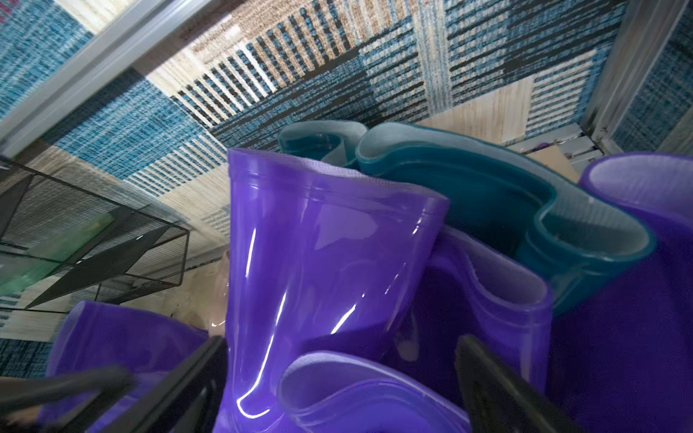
In camera coordinates, the point at (x=65, y=114) has a depth of 30.2 cm.
The point at (x=182, y=243) lies at a distance from the point at (x=514, y=375) of about 68.3 cm.
The point at (x=470, y=125) lies at roughly 40.4 cm from the camera.
The point at (x=520, y=294) lies at roughly 12.5 cm from the camera.
Of the point at (x=514, y=375) and the point at (x=467, y=147), the one sitting further away is the point at (x=467, y=147).
